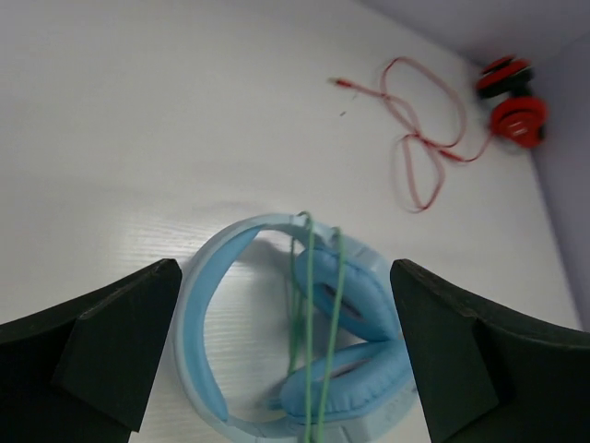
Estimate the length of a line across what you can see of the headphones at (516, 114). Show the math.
Actual span ~ 16.7 cm
Opposite edges: (496, 61), (530, 148)
Span in pixels = sqrt((530 - 496)**2 + (148 - 61)**2) = 93 px
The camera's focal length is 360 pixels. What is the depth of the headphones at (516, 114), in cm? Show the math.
Distance = focal length * actual span / span in pixels = 360 * 16.7 / 93 = 64.6 cm
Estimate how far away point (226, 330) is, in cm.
30.2
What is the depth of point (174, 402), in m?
0.266
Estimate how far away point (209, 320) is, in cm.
29.8
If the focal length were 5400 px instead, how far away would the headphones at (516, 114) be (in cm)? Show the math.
Distance = focal length * actual span / span in pixels = 5400 * 16.7 / 93 = 969.7 cm
